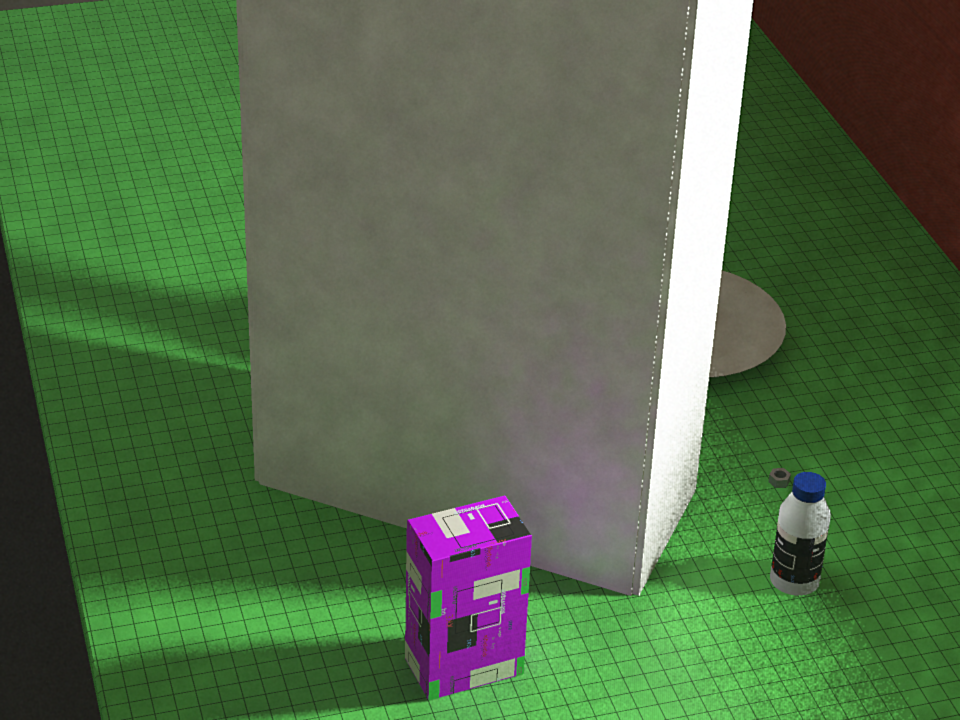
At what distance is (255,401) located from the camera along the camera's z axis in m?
2.126

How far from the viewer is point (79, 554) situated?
2.089 metres

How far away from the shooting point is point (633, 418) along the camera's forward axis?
194.7 centimetres

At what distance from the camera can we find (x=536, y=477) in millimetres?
2031

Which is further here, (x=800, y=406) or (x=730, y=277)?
(x=730, y=277)

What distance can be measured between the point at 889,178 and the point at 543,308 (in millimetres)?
898

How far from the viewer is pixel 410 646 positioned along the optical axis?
196.3cm

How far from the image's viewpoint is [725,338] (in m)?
2.403

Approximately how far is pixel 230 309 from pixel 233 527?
0.371 metres

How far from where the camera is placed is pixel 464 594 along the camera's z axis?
1.886 metres

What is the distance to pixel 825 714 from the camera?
6.391 feet

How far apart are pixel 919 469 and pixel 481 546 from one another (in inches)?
22.97

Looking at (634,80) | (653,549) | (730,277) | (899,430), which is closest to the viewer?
(634,80)

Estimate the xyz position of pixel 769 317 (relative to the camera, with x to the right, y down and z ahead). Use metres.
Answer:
(0.321, -0.047, 2.420)

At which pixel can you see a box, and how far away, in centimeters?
(466, 596), 188.9 centimeters

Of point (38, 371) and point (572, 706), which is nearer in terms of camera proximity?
point (572, 706)

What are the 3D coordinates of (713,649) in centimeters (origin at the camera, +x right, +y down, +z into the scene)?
(21.5, 26.7, 201.1)

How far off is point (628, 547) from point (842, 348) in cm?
48.8

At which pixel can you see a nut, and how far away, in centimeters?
(779, 477), 221.5 centimeters
